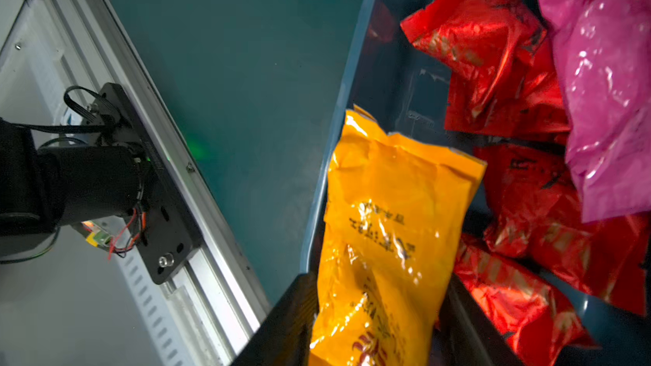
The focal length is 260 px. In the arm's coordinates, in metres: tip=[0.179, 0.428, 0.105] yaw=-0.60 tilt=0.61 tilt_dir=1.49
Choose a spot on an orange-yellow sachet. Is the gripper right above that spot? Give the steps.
Orange-yellow sachet: pixel (387, 223)
Going straight down, the gripper lands at: (362, 296)
Error right in the image: about 0.010 m
Error up in the image: about 0.026 m
Image right, in the arm's axes = (cos(yaw), sin(yaw)) = (cos(-0.60), sin(-0.60)) = (0.825, -0.565)
Image up, in the arm's axes = (-sin(yaw), cos(yaw)) = (0.565, 0.825)
Move = error right * image right + error up * image up = 0.010 * (0.825, -0.565) + 0.026 * (0.565, 0.825) = (0.023, 0.016) m
New position = tip + move = (0.179, 0.428) + (0.023, 0.016) = (0.202, 0.444) m
Distance to move = sqrt(0.023^2 + 0.016^2) = 0.028 m
Lined up (within 0.02 m)? 0.028 >= 0.02, so no
